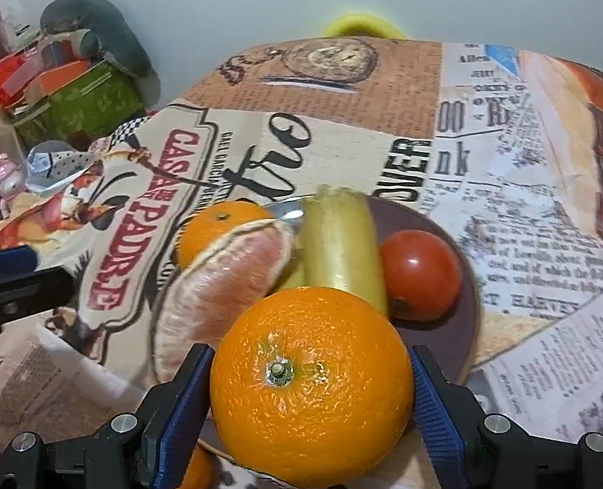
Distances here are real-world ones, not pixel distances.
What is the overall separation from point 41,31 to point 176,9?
0.775 m

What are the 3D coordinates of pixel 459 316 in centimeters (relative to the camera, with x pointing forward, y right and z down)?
(17.5, 8.3, 3.7)

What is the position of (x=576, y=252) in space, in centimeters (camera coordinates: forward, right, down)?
(20.2, 19.2, 0.3)

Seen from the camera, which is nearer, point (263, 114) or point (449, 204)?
point (449, 204)

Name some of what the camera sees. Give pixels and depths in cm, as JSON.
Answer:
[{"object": "small mandarin", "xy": [194, 479], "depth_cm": 13.6}, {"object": "dark plate", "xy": [468, 320], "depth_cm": 17.0}, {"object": "tomato", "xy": [421, 273], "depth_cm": 16.9}, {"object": "green corn cob", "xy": [341, 249], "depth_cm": 16.8}]

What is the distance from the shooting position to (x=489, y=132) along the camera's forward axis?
1.084 ft

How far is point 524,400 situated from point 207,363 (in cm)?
15.8

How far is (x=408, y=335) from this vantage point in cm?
18.7

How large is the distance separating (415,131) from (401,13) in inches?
35.96

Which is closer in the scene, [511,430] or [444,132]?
[511,430]

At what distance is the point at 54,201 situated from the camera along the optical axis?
0.313 metres

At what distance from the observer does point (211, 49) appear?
49.39 inches

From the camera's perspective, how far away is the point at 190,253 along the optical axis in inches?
8.10

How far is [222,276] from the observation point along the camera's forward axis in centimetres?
17.2

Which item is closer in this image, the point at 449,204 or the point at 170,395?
the point at 170,395

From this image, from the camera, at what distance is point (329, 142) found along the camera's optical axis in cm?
38.0

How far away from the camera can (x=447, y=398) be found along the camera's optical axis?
81 millimetres

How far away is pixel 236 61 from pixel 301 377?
49.7 cm
